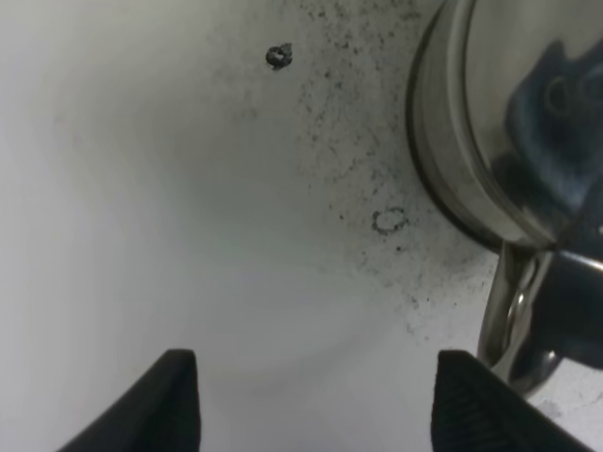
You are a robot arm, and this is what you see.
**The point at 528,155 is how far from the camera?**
about 9.0 centimetres

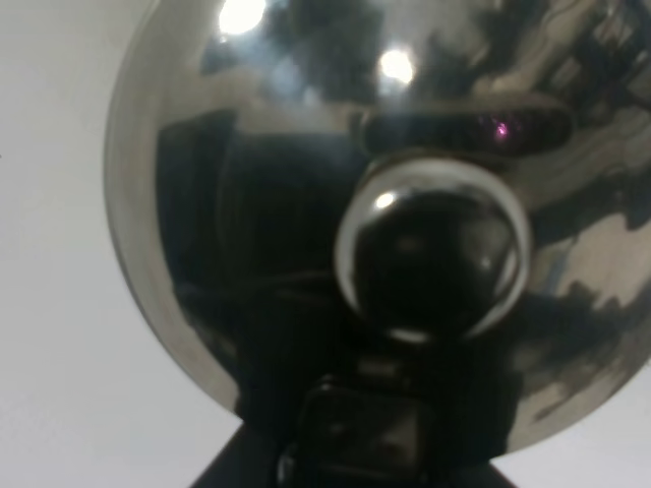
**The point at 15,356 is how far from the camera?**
about 38.1 centimetres

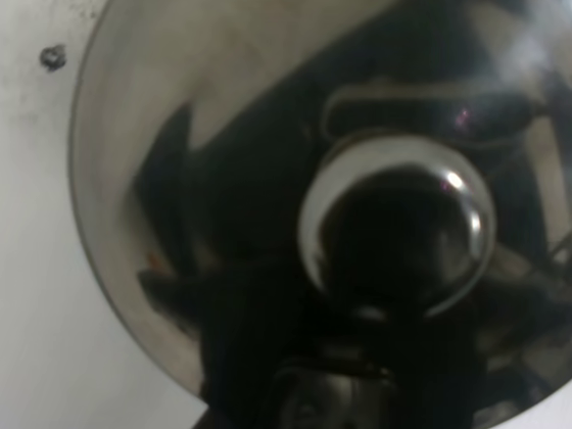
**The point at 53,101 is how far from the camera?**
about 19.6 centimetres

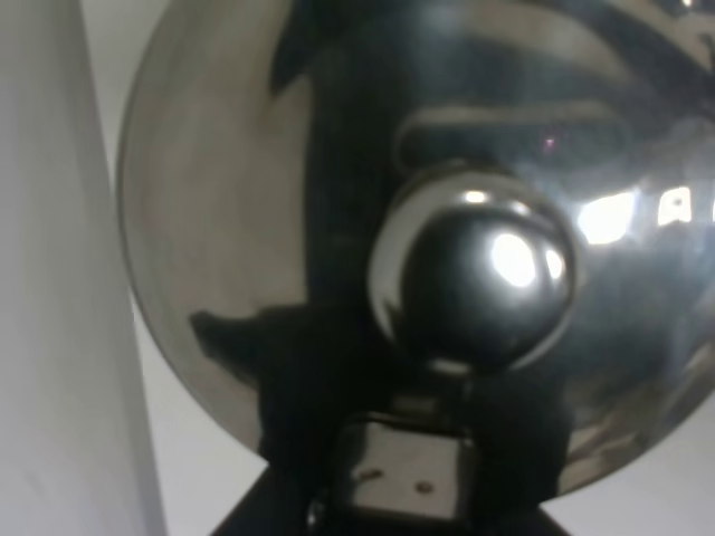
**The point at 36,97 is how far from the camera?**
about 29.6 centimetres

